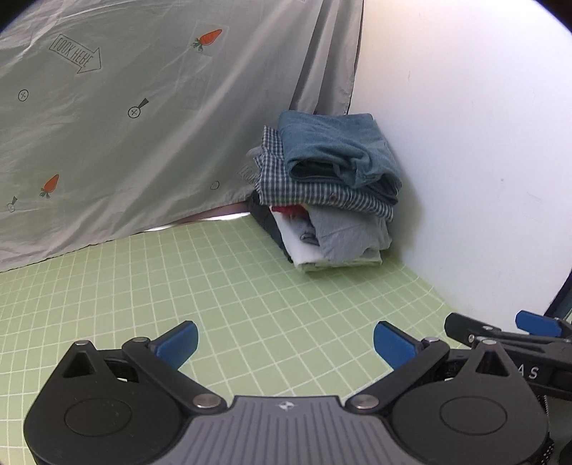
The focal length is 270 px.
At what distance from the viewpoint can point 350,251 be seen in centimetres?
50.5

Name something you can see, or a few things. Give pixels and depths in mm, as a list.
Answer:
- green grid mat (222, 286): 500 mm
- grey printed sheet (125, 125): 396 mm
- white wall (465, 143): 411 mm

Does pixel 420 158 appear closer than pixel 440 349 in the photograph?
No

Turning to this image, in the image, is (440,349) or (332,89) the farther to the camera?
(332,89)

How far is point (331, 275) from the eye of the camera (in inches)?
22.49

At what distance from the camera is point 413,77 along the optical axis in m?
0.467

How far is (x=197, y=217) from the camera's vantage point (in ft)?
2.159

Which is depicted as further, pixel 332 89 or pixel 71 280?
pixel 332 89

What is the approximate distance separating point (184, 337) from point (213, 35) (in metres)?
0.563

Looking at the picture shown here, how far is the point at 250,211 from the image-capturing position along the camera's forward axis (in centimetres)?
71.2

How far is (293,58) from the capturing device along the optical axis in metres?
0.522

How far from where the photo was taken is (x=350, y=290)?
53.7 cm

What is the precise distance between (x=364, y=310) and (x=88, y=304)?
530 mm

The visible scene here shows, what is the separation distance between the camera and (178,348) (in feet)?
0.351

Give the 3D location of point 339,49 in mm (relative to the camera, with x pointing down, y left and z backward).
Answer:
(-591, -148, -568)

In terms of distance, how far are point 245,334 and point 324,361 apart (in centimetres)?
13.2

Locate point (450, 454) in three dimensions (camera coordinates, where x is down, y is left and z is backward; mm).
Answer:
(40, -34, -36)

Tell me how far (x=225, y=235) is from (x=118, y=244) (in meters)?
0.277
